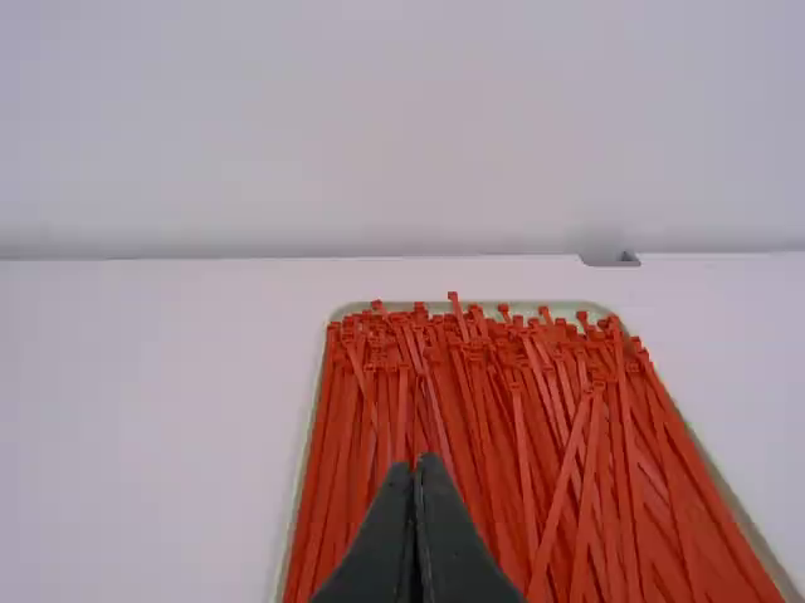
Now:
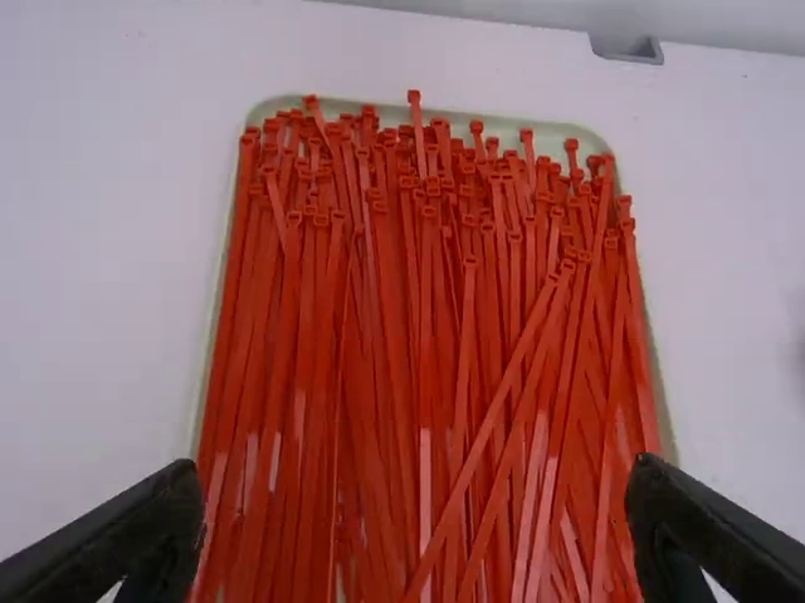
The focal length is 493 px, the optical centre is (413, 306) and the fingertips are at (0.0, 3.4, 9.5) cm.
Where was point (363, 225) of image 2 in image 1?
[424, 371]
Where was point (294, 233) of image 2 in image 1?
[371, 378]
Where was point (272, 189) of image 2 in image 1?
[351, 353]
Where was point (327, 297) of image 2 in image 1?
[399, 419]
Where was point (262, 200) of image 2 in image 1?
[344, 363]
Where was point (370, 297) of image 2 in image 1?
[434, 417]
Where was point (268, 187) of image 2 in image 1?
[348, 353]
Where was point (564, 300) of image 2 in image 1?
[602, 409]
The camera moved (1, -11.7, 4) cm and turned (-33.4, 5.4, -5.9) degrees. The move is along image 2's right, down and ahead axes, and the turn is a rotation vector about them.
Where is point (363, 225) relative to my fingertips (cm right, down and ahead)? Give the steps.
Match in image 1: (424, 371)
Lens distortion: small
With the camera's turn undone = (424, 371) rotated by (33.4, -5.4, 5.9) degrees = (384, 65)
Parallax in y = 65 - 225 = -160 px
Pixels from centre = 65 - 306 = -241 px
Depth = (focal length * move down - pixels from centre * move ahead) / parallax = (493 * (-11.7) - (-241) * 4) / (-160) = (-5768.1 - (-964)) / (-160) = -4804.1 / (-160) = 30.0 cm
Right of the camera = (x - centre x) * depth / focal length = (363 - 413) * 30.0 / 493 = -3.0 cm
Down from the camera = (y - centre y) * depth / focal length = (225 - 306) * 30.0 / 493 = -4.9 cm
Offset = (right, down, depth) - fingertips = (-3.0, -4.9, 30.0) - (0.0, 3.4, 9.5) = (-3.0, -8.3, 20.5) cm
If I closed now, would that point be between the fingertips? no
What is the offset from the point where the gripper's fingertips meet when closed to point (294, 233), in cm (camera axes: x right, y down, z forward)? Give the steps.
Match in image 1: (371, 378)
Lens distortion: small
With the camera's turn undone = (371, 378) rotated by (33.4, -5.4, 5.9) degrees = (324, 66)
Parallax in y = 66 - 233 = -167 px
Pixels from centre = 66 - 306 = -240 px
Depth = (focal length * move down - pixels from centre * move ahead) / parallax = (493 * (-11.7) - (-240) * 4) / (-167) = (-5768.1 - (-960)) / (-167) = -4808.1 / (-167) = 28.8 cm
Right of the camera = (x - centre x) * depth / focal length = (294 - 413) * 28.8 / 493 = -7.0 cm
Down from the camera = (y - centre y) * depth / focal length = (233 - 306) * 28.8 / 493 = -4.3 cm
Offset = (right, down, depth) - fingertips = (-7.0, -4.3, 28.8) - (0.0, 3.4, 9.5) = (-7.0, -7.7, 19.3) cm
If I closed now, would that point be between the fingertips? no
